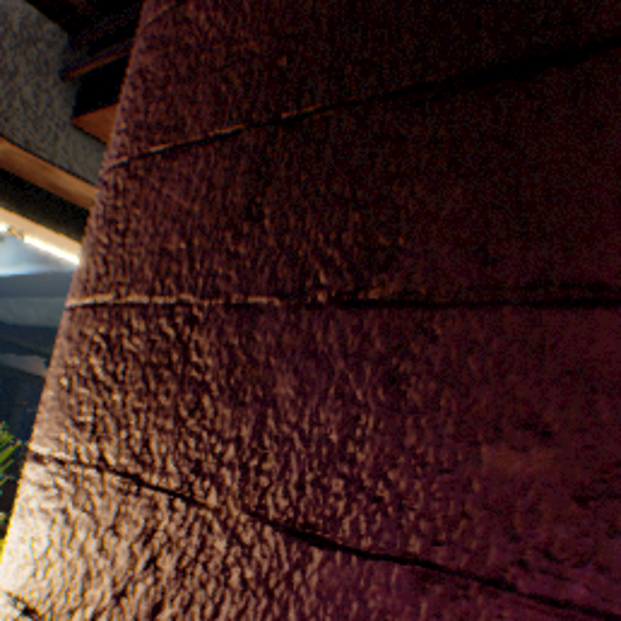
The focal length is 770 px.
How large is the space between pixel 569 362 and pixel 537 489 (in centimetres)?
18

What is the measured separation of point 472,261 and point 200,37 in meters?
1.15

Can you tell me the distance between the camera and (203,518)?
4.86ft

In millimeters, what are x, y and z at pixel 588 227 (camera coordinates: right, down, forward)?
(388, -104, 1105)

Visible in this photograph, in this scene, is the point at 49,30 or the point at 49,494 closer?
the point at 49,494

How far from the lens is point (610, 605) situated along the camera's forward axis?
2.87 feet

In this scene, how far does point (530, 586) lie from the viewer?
0.96 metres

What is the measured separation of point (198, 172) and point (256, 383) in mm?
618

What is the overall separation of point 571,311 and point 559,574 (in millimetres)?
362

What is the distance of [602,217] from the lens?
1095mm

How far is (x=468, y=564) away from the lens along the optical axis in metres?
1.03

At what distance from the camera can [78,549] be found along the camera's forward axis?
1.77m

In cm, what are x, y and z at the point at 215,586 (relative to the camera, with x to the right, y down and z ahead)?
(-18, 52, 139)

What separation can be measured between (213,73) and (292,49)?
28 centimetres

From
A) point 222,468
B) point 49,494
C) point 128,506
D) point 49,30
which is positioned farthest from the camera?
point 49,30

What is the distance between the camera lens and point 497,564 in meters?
1.00

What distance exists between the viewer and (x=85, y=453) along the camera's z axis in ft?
6.17

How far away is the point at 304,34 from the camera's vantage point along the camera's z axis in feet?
5.82

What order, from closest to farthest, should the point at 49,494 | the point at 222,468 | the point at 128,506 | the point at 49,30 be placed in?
the point at 222,468 → the point at 128,506 → the point at 49,494 → the point at 49,30

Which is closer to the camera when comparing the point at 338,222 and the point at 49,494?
the point at 338,222

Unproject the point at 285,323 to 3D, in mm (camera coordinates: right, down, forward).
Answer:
(-46, 38, 1504)

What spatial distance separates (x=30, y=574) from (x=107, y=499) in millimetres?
371
